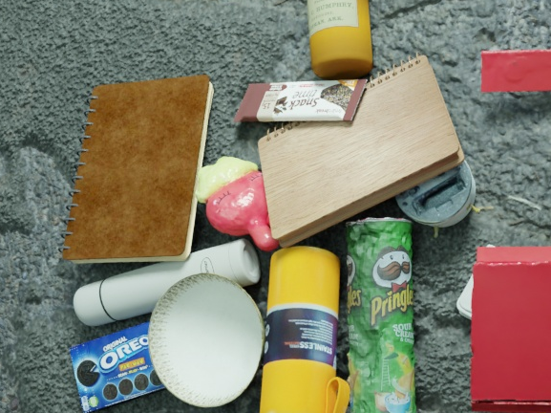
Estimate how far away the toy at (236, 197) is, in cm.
97.4
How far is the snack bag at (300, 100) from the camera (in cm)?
97.0
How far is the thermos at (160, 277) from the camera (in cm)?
100.8
